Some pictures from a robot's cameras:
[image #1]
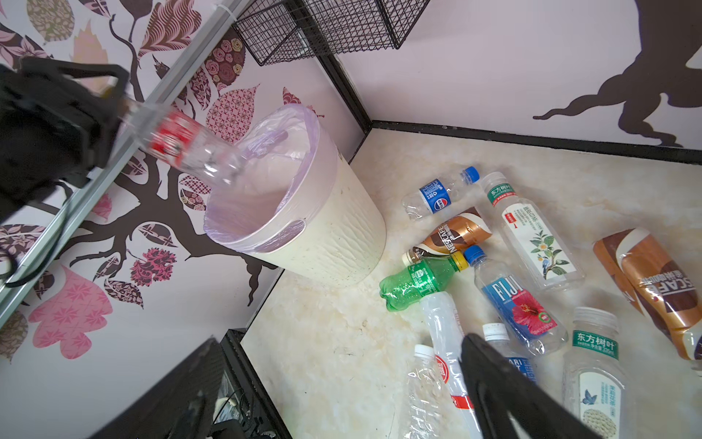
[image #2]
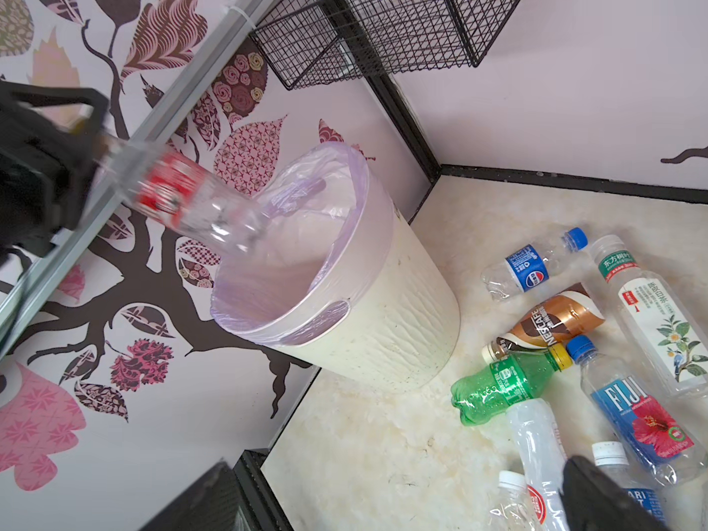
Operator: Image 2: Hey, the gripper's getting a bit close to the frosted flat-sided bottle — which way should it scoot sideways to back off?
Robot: left
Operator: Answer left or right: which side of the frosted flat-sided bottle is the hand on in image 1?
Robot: left
